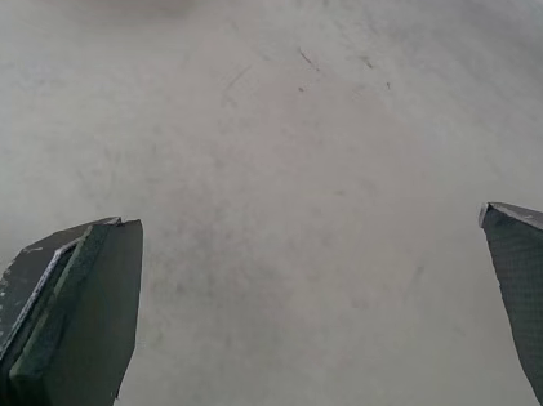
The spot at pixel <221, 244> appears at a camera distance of 16 cm.
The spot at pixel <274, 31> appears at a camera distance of 23 cm.
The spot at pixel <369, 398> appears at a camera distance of 15 cm.
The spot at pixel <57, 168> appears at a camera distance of 15 cm.
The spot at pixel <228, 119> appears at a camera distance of 19 cm.
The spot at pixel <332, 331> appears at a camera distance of 16 cm.
